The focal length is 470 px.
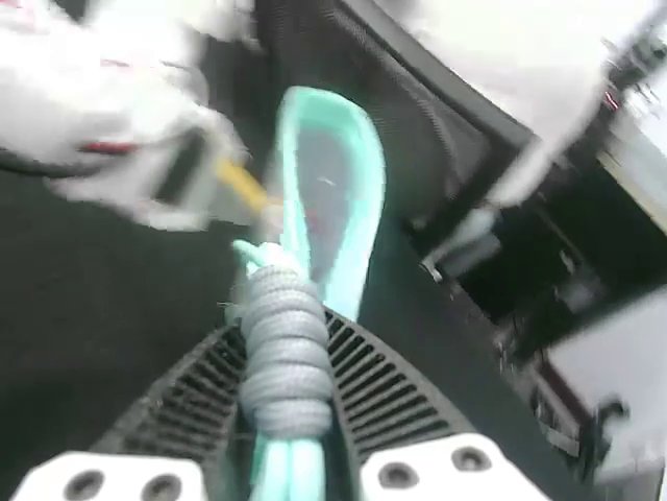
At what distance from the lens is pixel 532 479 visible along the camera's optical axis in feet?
1.360

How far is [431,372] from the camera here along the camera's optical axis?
435 millimetres

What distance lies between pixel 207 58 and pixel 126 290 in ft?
1.157

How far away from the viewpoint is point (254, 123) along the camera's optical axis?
53.9cm

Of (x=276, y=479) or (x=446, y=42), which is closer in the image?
(x=276, y=479)

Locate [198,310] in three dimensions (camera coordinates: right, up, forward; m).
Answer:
(-0.096, -0.049, 0.355)

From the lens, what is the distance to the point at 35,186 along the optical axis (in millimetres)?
354

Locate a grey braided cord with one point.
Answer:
(283, 356)

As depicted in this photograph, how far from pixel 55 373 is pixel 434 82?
0.440 m

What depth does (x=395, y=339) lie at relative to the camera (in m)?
0.438

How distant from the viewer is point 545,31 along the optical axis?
0.543 m

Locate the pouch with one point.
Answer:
(331, 172)

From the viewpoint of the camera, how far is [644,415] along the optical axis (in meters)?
1.467

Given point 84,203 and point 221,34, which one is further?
point 221,34

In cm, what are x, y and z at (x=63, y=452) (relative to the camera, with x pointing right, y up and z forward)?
(-14.5, -11.4, 26.1)

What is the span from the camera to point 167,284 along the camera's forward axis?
0.356 metres

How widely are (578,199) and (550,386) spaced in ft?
2.547

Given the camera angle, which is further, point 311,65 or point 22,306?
point 311,65

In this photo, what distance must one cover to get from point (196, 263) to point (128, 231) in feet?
0.185
